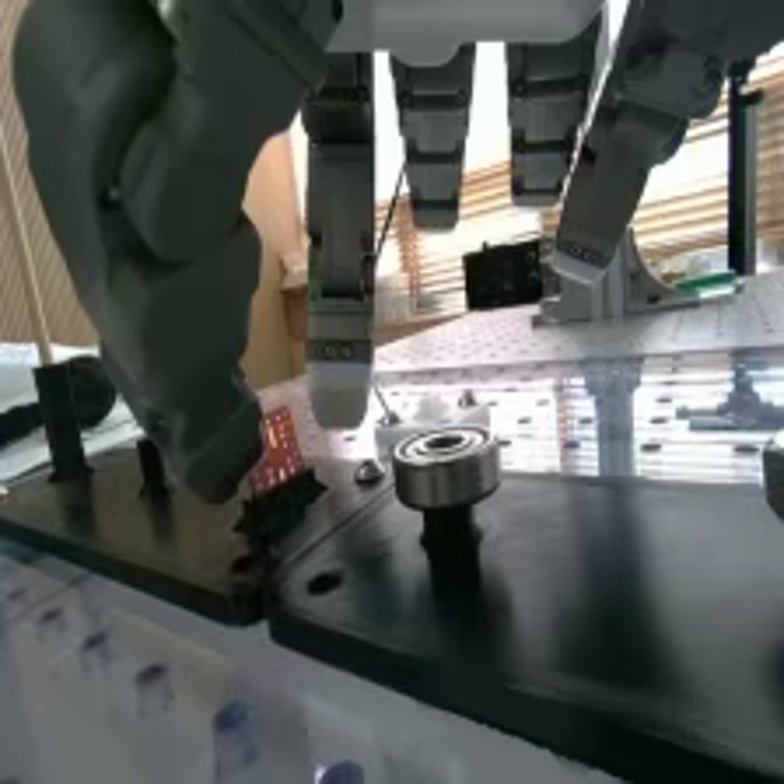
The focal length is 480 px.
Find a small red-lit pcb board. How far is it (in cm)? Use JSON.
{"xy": [281, 460], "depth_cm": 14.4}
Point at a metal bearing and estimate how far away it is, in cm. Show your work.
Pixel: (446, 467)
Edge pixels: (397, 469), (498, 469)
Apparent size = 498 - 397 = 101 px
True size: about 2.2 cm
Distance = focal length * true size / apparent size = 480 * 2.2 / 101 = 10.5 cm
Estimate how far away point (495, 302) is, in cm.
261.0
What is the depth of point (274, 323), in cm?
346.3
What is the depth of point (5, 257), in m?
2.05
